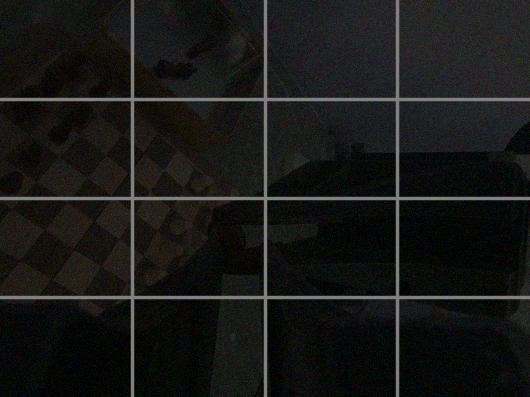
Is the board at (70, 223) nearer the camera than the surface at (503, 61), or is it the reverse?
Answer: the board at (70, 223)
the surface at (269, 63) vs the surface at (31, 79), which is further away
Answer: the surface at (269, 63)
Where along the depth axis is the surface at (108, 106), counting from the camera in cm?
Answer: 36.2 centimetres
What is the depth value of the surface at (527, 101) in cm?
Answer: 57.8 centimetres
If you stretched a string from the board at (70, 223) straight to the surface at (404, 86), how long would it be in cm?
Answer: 57.8 centimetres
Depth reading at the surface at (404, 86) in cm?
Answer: 64.1 centimetres
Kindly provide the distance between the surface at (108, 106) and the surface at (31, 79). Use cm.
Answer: 7.0 centimetres
